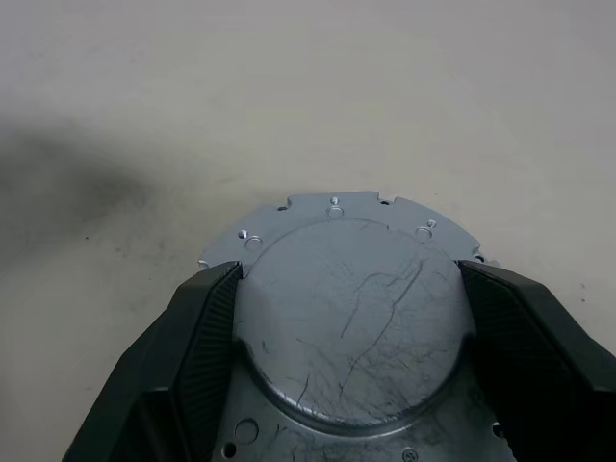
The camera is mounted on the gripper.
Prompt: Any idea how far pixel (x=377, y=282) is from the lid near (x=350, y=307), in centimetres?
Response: 1.0 cm

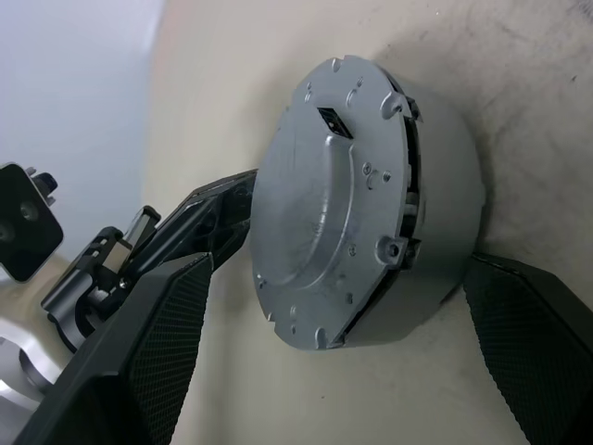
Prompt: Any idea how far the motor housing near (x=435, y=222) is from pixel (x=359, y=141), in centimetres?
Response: 2.7 cm

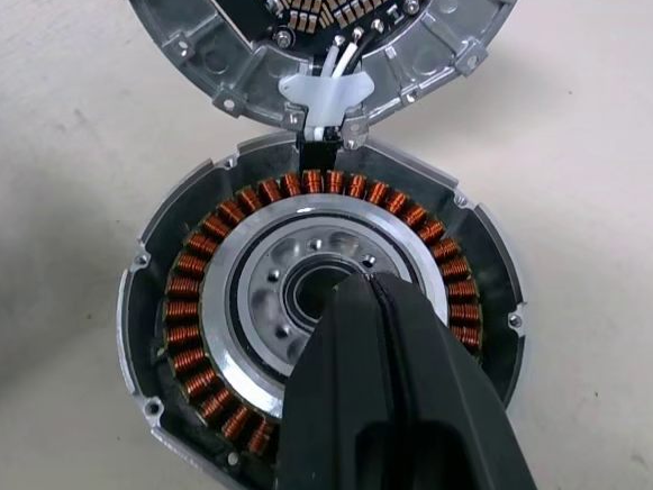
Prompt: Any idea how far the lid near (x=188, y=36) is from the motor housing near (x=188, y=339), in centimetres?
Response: 7.1 cm

